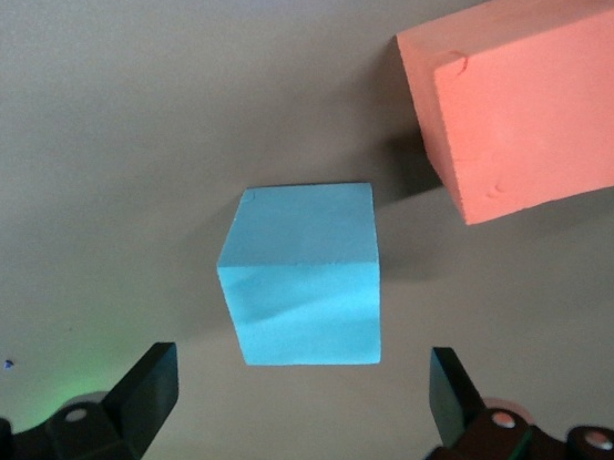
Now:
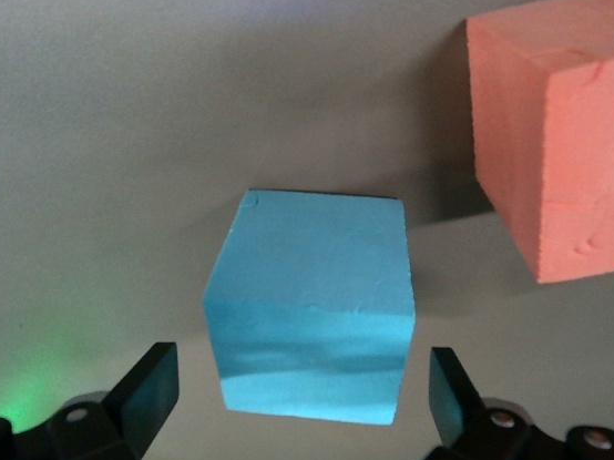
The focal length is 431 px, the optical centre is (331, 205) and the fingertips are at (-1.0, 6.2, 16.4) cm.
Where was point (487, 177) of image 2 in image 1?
[431, 155]
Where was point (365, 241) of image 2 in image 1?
[340, 214]
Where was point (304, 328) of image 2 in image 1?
[296, 281]
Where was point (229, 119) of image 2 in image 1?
[225, 133]
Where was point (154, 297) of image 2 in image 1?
[177, 291]
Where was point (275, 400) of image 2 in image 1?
[283, 351]
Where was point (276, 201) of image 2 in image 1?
[269, 194]
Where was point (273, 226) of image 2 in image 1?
[267, 212]
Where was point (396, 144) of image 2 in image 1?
[359, 138]
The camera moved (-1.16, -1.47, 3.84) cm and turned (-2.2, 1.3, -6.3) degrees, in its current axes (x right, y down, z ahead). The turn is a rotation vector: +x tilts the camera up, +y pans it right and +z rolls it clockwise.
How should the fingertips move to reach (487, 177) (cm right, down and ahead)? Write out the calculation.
Match in image 1: (431, 155)
Lens distortion: small
With the camera's turn undone = (431, 155) rotated by (2.2, -1.3, 6.3) degrees = (427, 149)
Parallax in x = 427 - 487 = -60 px
Pixels from centre = 427 - 331 = 96 px
Depth = (focal length * move right - pixels from centre * move ahead) / parallax = (431 * (-1.16) - 96 * 3.84) / (-60) = (-499.96 - 368.64) / (-60) = -868.6 / (-60) = 14.5 cm
Right of the camera = (x - centre x) * depth / focal length = (487 - 331) * 14.5 / 431 = 5.2 cm
Down from the camera = (y - centre y) * depth / focal length = (177 - 205) * 14.5 / 431 = -0.9 cm
Offset = (right, down, depth) - fingertips = (5.2, -0.9, 14.5) - (-1.0, 6.2, 16.4) = (6.2, -7.1, -1.9) cm
Between the fingers? no
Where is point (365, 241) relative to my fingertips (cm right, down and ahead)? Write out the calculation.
Match in image 1: (340, 214)
Lens distortion: small
With the camera's turn undone = (340, 214) rotated by (2.2, -1.3, 6.3) degrees = (330, 198)
Parallax in y = 198 - 241 = -43 px
Pixels from centre = 198 - 205 = -7 px
Depth = (focal length * move down - pixels from centre * move ahead) / parallax = (431 * (-1.47) - (-7) * 3.84) / (-43) = (-633.57 - (-26.88)) / (-43) = -606.69 / (-43) = 14.1 cm
Right of the camera = (x - centre x) * depth / focal length = (365 - 331) * 14.1 / 431 = 1.1 cm
Down from the camera = (y - centre y) * depth / focal length = (241 - 205) * 14.1 / 431 = 1.2 cm
Offset = (right, down, depth) - fingertips = (1.1, 1.2, 14.1) - (-1.0, 6.2, 16.4) = (2.1, -5.0, -2.3) cm
Between the fingers? no
